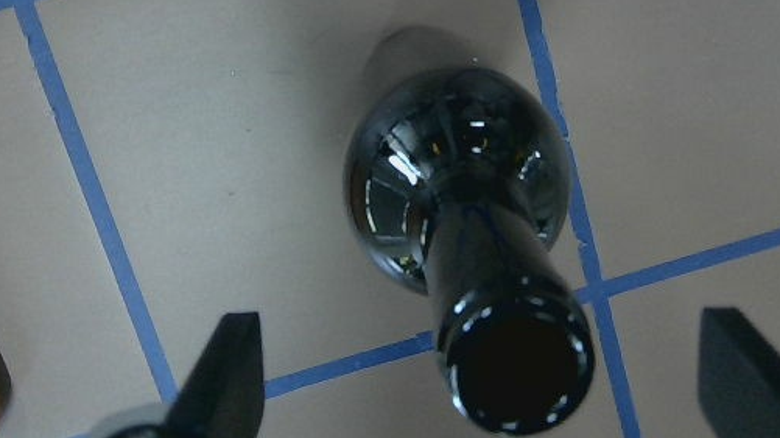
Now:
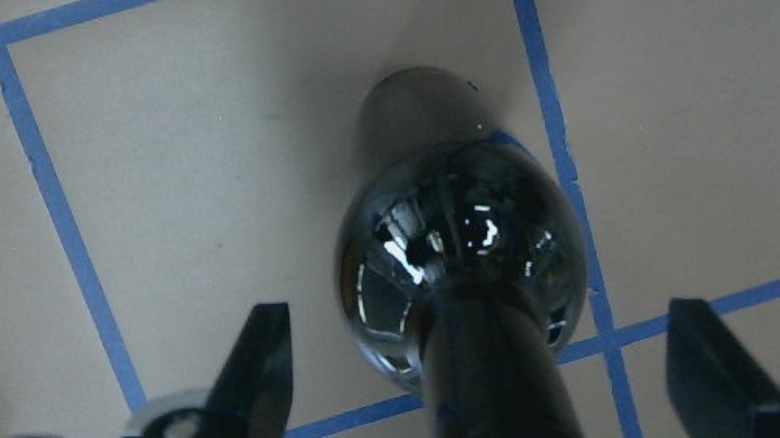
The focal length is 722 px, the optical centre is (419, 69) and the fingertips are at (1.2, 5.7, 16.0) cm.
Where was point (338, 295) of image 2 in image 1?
[349, 214]
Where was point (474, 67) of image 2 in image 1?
[471, 28]
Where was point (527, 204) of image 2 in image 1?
[518, 124]
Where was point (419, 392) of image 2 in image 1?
[423, 282]
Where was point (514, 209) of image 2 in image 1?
[507, 127]
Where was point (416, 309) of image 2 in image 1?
[414, 206]
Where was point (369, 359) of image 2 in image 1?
[381, 265]
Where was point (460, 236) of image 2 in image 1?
[456, 147]
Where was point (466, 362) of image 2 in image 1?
[461, 240]
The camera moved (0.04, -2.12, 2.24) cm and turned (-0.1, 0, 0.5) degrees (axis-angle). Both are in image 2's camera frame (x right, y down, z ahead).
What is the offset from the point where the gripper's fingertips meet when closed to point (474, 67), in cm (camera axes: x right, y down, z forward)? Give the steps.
Match in image 1: (471, 28)
Lens distortion: small
Corrected for the turn = (471, 28) rotated by (0.1, 0, -0.5) degrees = (471, 26)
Disparity in y = 26 - 67 = -41 px
Pixels from centre = 26 - 69 = -43 px
Depth = (focal length * move down - pixels from centre * move ahead) / disparity = (722 * (-2.12) - (-43) * 2.24) / (-41) = (-1530.64 - (-96.32)) / (-41) = -1434.32 / (-41) = 35.0 cm
Right of the camera = (x - centre x) * depth / focal length = (474 - 419) * 35.0 / 722 = 2.7 cm
Down from the camera = (y - centre y) * depth / focal length = (67 - 69) * 35.0 / 722 = -0.1 cm
Offset = (right, down, depth) - fingertips = (2.7, -0.1, 35.0) - (1.2, 5.7, 16.0) = (1.5, -5.8, 19.0) cm
Between the fingers? no
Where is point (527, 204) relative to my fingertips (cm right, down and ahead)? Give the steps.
Match in image 1: (518, 124)
Lens distortion: small
Corrected for the turn = (518, 124) rotated by (0.1, 0, -0.5) degrees = (518, 122)
Disparity in y = 122 - 204 = -82 px
Pixels from centre = 122 - 69 = 53 px
Depth = (focal length * move down - pixels from centre * move ahead) / disparity = (722 * (-2.12) - 53 * 2.24) / (-82) = (-1530.64 - 118.72) / (-82) = -1649.36 / (-82) = 20.1 cm
Right of the camera = (x - centre x) * depth / focal length = (527 - 419) * 20.1 / 722 = 3.0 cm
Down from the camera = (y - centre y) * depth / focal length = (204 - 69) * 20.1 / 722 = 3.8 cm
Offset = (right, down, depth) - fingertips = (3.0, 3.8, 20.1) - (1.2, 5.7, 16.0) = (1.8, -1.9, 4.1) cm
Between the fingers? no
